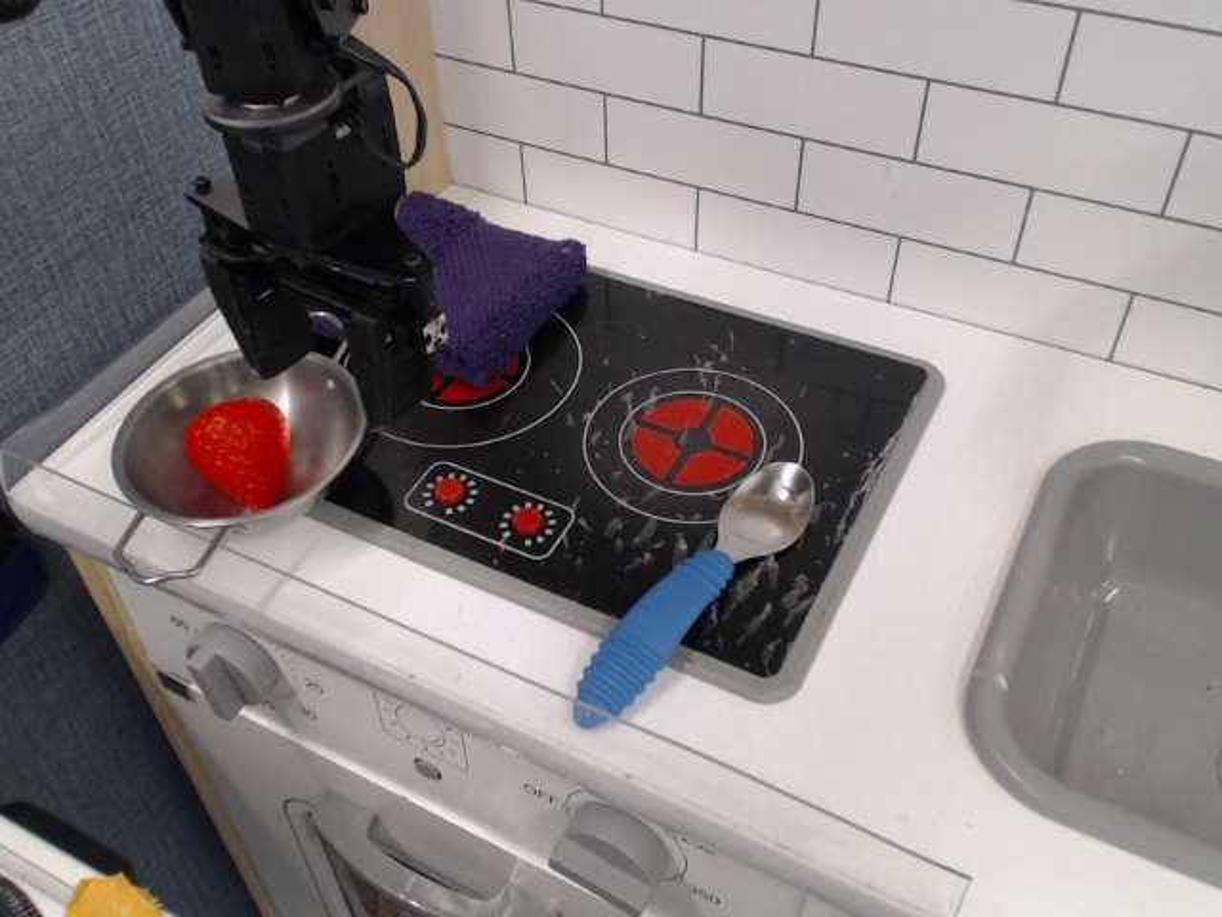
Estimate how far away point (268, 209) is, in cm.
34.9
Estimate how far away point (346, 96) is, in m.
0.34
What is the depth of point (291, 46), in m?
0.31
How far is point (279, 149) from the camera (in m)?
0.33
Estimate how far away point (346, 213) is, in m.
0.36
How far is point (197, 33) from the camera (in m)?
0.31
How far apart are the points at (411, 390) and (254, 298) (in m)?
0.06
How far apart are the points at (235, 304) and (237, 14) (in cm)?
10.7
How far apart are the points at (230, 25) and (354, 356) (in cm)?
10.2
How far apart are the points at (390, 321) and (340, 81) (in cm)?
7.1
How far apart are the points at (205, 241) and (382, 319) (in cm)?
7.9
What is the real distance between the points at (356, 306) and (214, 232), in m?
0.06
